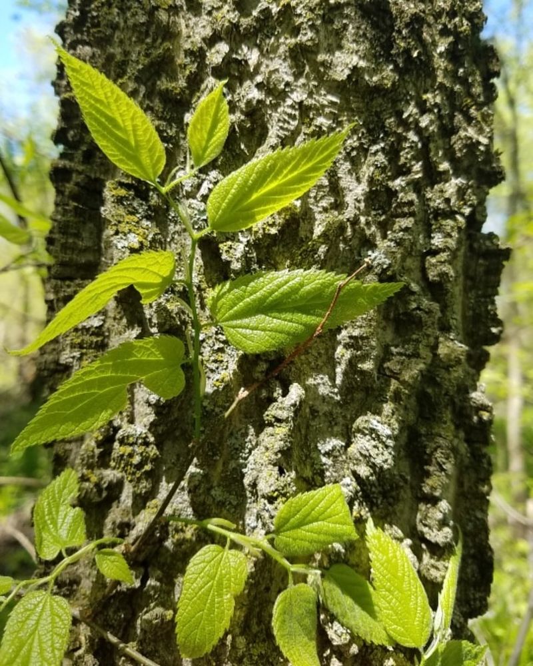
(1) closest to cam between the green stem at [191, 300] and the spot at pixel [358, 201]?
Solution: green stem at [191, 300]
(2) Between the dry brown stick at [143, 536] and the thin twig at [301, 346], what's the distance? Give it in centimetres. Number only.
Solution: 8.9
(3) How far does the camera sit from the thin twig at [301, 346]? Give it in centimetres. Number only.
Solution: 17.2
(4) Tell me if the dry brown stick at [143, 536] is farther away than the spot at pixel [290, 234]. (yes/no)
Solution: No
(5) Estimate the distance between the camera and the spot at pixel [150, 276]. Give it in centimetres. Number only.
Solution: 14.3
